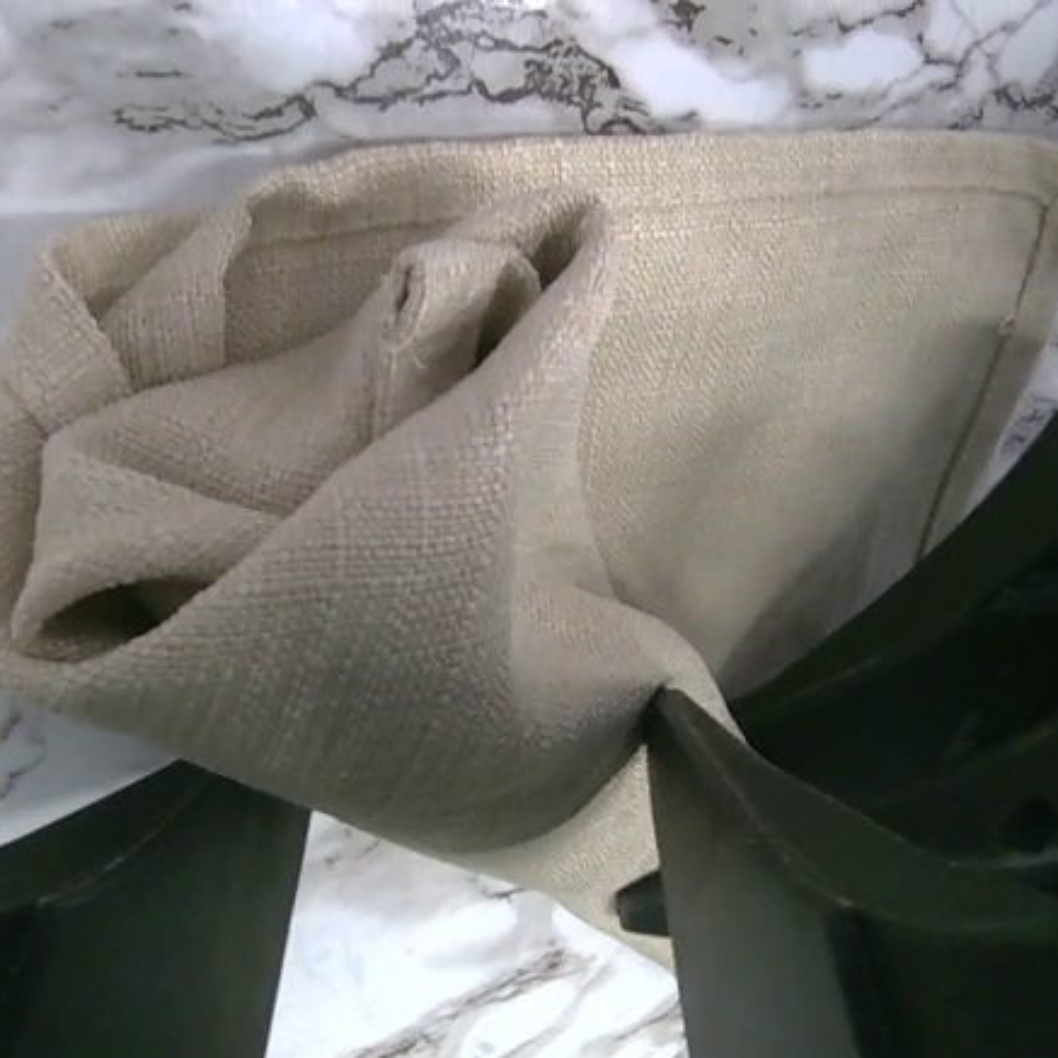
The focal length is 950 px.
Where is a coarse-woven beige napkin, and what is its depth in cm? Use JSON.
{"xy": [364, 473], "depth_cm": 9.0}
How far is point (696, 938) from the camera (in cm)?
11.0
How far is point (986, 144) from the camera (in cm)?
16.2
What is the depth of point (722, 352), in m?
0.157
